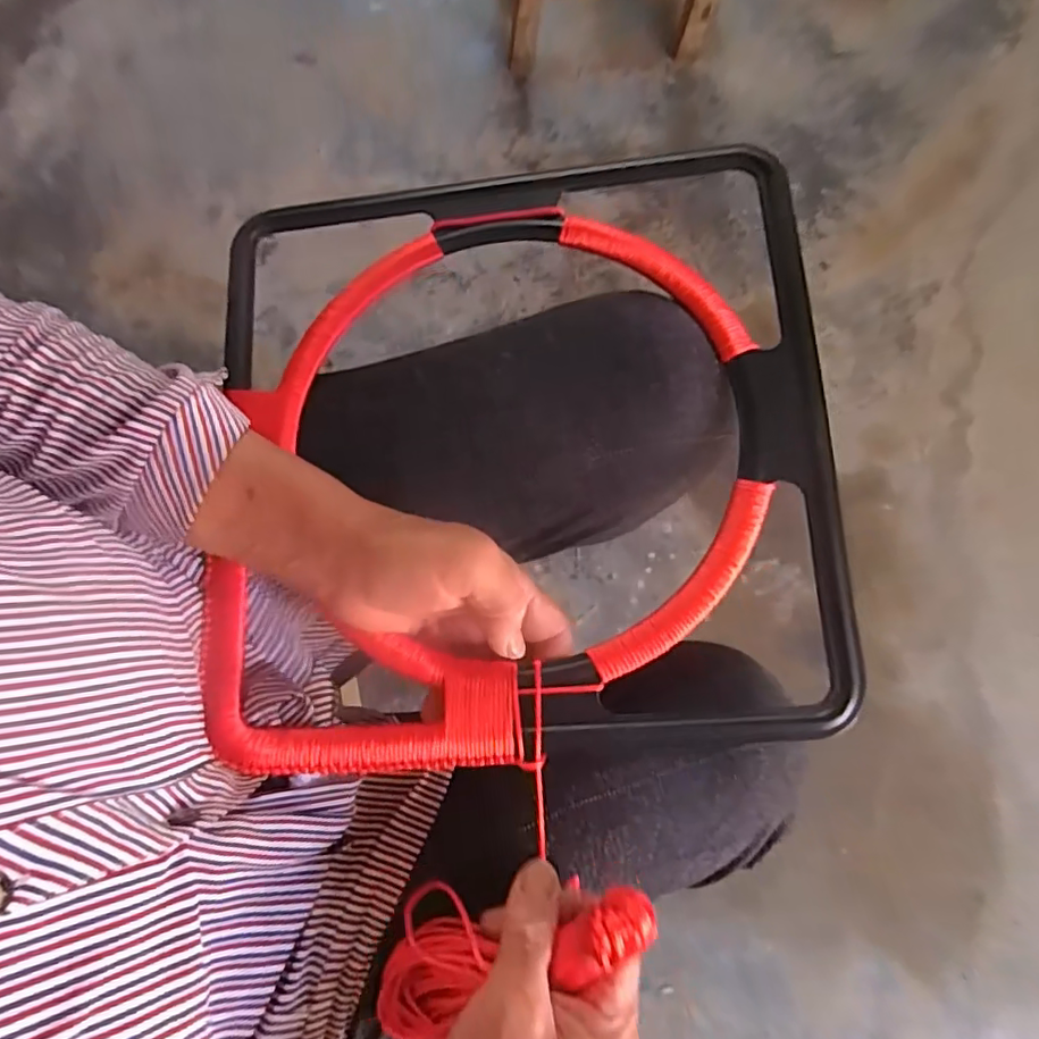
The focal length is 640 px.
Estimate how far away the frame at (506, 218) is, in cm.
34.6
